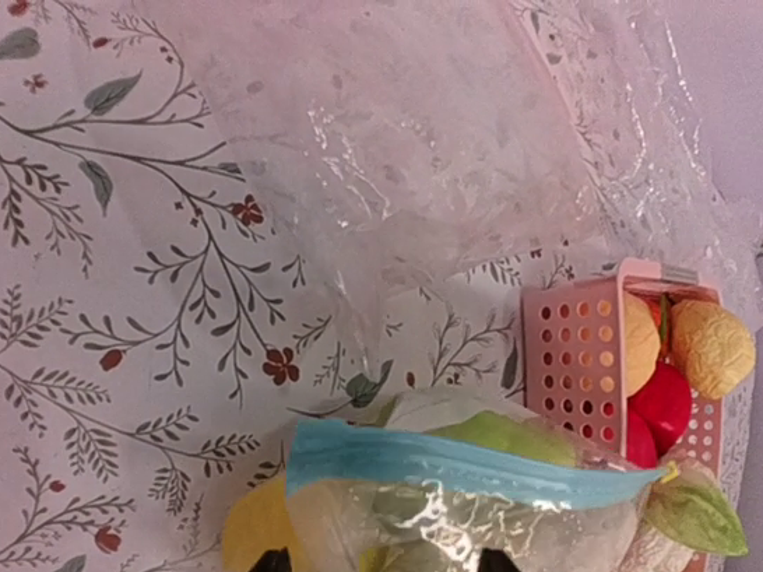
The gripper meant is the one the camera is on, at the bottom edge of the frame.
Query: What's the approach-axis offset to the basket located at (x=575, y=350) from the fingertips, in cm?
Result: 18.0
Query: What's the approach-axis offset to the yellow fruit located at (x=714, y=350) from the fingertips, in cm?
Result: 20.8
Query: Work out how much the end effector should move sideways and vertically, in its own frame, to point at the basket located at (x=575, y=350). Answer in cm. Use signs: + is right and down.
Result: 11.6, 4.2
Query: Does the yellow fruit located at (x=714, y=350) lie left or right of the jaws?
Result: right
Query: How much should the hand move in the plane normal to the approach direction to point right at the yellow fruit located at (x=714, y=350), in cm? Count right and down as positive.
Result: 25.5, 5.9
